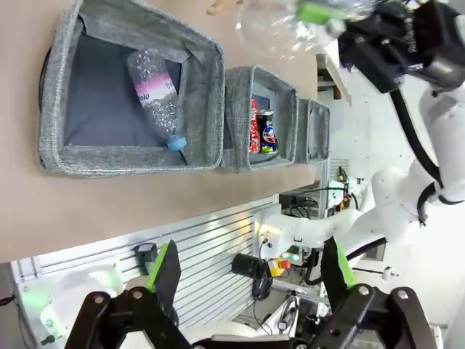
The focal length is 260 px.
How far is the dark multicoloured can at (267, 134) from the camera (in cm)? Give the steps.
True size ≈ 11.7 cm
Opposite edges: (265, 109), (269, 153)
Size in the image = √((269 - 265)² + (153 - 109)²) = 44 px
Distance = focal length · true size / size in the image = 260 · 11.7 / 44 = 69.1 cm
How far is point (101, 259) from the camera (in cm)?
49.0
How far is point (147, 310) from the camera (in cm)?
8.9
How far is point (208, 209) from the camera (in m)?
0.563
